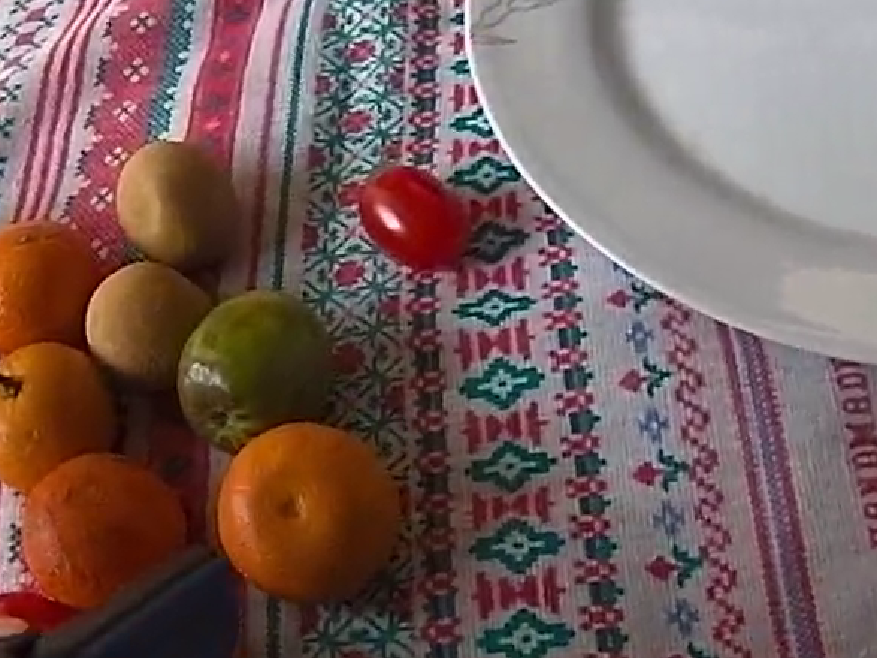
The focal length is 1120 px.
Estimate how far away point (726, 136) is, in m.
0.252
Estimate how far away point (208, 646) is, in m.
0.117
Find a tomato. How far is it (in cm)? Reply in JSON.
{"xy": [413, 214], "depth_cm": 23.4}
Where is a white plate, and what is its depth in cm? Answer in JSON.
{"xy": [861, 65], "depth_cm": 26.4}
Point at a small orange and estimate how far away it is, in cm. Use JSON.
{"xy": [48, 410], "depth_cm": 20.1}
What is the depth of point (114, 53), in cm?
27.9
